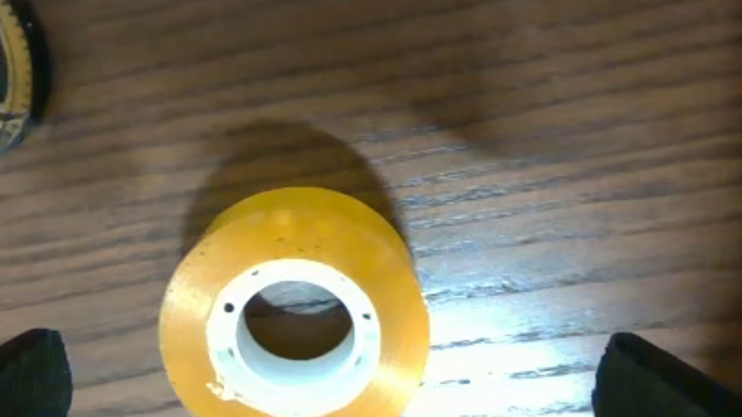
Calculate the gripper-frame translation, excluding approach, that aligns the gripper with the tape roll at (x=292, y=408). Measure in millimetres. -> Jog 6 millimetres left and 30 millimetres down.
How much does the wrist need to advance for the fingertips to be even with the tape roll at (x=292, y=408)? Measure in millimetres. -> Roughly 17 millimetres ahead of the tips.
